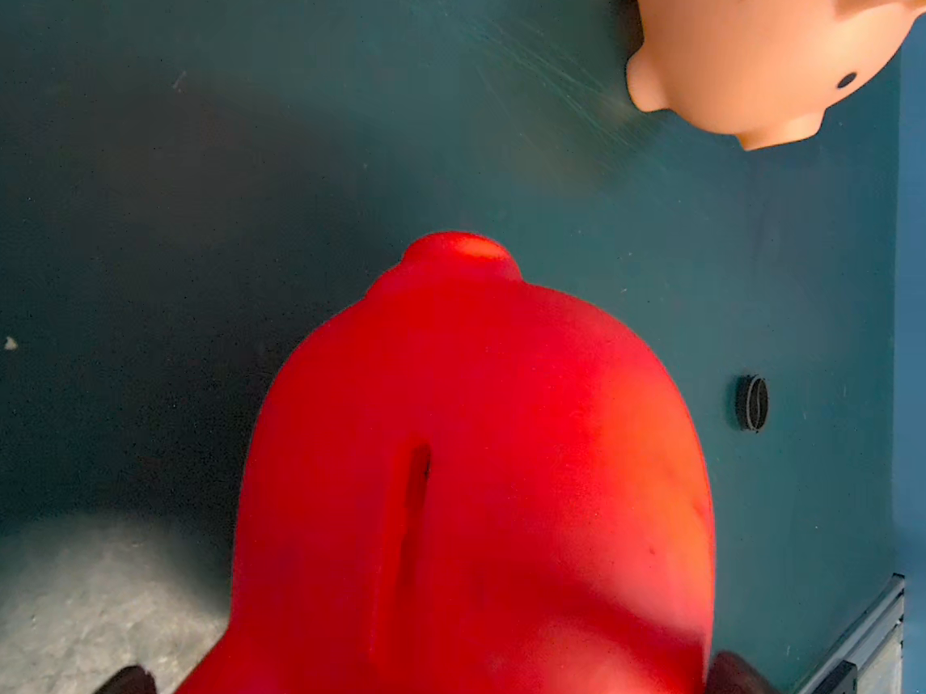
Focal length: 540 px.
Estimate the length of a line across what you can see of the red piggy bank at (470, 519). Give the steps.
Actual size ≈ 8.0 cm
Endpoints: (238, 519), (712, 519)
Size in pixels = 712 - 238 = 474 px
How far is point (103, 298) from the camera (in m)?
0.13
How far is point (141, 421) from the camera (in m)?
0.13
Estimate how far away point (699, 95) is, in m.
0.23
